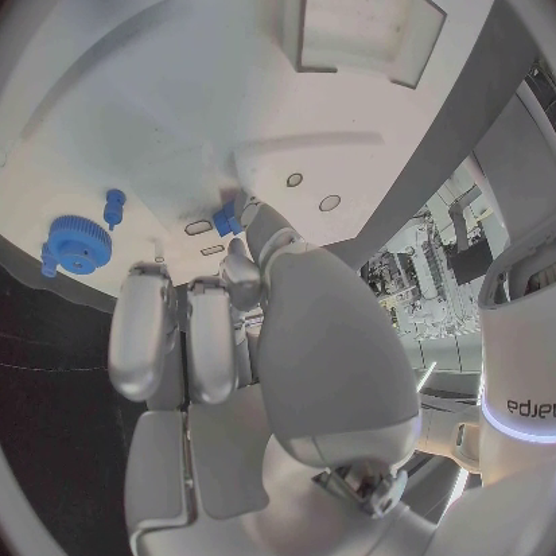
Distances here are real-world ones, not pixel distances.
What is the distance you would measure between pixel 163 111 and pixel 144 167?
3.5 cm

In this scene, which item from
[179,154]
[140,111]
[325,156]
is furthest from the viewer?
[325,156]

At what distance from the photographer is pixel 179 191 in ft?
0.356

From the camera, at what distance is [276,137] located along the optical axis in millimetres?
105

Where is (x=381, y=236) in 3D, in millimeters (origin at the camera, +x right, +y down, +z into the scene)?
(198, -64, 309)

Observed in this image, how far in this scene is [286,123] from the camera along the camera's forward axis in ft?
0.318

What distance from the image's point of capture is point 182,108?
0.071m

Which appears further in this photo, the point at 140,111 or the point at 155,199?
the point at 155,199

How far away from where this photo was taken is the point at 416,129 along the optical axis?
10.9 centimetres

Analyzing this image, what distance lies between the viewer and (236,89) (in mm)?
72

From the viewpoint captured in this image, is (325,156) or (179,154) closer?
(179,154)

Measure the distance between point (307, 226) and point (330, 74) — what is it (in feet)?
0.437

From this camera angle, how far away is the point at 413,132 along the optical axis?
0.366 feet

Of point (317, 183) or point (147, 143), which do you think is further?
point (317, 183)

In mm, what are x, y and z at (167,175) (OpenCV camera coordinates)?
(-70, -51, 95)

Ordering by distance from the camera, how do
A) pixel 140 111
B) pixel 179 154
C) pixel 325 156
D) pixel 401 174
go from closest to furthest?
pixel 140 111, pixel 179 154, pixel 325 156, pixel 401 174

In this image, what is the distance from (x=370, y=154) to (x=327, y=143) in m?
0.044

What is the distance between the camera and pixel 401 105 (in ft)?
0.297

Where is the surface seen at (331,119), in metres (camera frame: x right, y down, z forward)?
(0.035, -0.084, 0.099)

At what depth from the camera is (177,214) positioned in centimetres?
12.5

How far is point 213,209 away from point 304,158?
7.7cm

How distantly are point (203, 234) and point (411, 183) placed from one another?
0.248 metres
